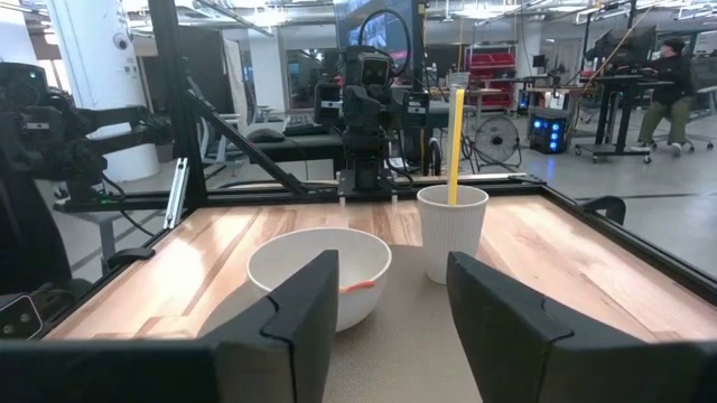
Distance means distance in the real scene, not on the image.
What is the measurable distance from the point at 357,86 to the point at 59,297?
18.53 inches

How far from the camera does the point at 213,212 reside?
0.728m

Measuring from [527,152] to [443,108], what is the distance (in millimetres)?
4034

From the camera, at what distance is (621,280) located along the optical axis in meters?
0.434

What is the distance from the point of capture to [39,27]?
155.33 inches

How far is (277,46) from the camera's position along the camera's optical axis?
14.997ft

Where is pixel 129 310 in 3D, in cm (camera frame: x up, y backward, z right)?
(-12.3, -41.5, -26.4)

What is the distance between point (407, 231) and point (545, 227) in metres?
0.224

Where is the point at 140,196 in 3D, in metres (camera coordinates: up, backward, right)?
(0.016, -0.778, -0.470)

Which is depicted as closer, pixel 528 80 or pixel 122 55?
pixel 122 55

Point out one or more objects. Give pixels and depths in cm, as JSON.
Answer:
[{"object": "cup", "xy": [450, 233], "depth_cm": 40.9}, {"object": "bowl", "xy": [365, 266], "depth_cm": 40.5}]

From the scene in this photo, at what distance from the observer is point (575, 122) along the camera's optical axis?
4.486 m

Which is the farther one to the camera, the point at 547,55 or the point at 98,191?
the point at 547,55

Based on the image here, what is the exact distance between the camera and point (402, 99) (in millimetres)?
574

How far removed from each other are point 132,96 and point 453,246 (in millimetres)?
4049

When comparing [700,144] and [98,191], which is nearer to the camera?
[98,191]

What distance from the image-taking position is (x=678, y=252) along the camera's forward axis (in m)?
2.216

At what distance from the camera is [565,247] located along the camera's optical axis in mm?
519
